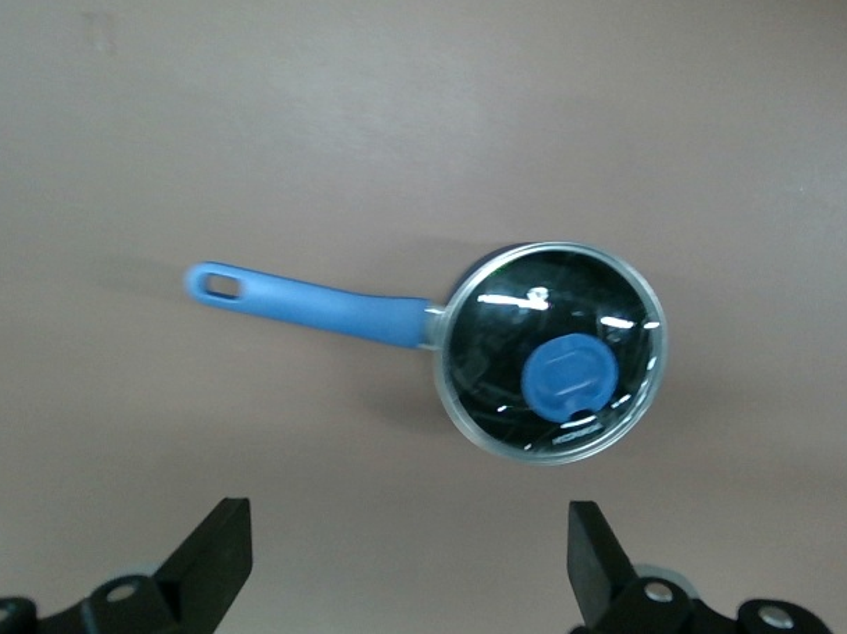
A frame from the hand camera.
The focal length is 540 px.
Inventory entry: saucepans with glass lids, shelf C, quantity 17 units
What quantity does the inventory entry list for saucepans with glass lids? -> 17 units
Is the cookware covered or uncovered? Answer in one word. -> Covered
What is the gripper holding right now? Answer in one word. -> Nothing
What is the current distance between the fingertips and the handle @ (310, 305)? Roughly is fine. -> 24 centimetres
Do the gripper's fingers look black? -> Yes, they look black.
